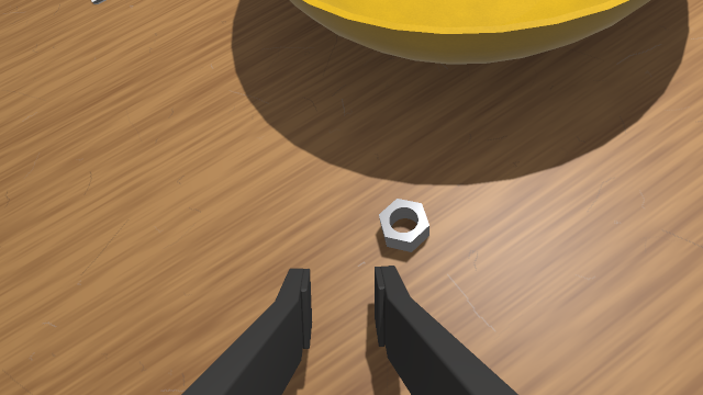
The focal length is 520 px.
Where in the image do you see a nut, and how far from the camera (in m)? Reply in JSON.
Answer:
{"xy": [398, 214], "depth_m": 0.193}

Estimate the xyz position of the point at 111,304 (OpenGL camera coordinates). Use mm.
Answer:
(-89, -40, -195)

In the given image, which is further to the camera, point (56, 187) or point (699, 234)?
point (56, 187)

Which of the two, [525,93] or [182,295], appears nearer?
[182,295]

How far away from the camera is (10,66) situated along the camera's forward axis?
0.27 metres

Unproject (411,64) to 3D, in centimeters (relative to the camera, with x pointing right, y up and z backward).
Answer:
(2.7, 6.0, -23.6)

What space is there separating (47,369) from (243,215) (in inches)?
3.41

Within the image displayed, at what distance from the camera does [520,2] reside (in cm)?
24.0

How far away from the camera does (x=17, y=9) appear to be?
11.79 inches

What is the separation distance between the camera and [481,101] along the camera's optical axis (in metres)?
0.22

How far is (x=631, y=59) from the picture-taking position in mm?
220

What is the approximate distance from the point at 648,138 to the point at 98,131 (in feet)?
0.77

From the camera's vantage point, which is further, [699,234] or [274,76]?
[274,76]

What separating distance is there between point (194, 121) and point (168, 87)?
28mm

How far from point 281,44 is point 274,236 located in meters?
0.10

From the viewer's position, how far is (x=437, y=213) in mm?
195

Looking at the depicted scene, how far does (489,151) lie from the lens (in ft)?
0.68

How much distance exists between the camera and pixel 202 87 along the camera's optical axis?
24.6 centimetres
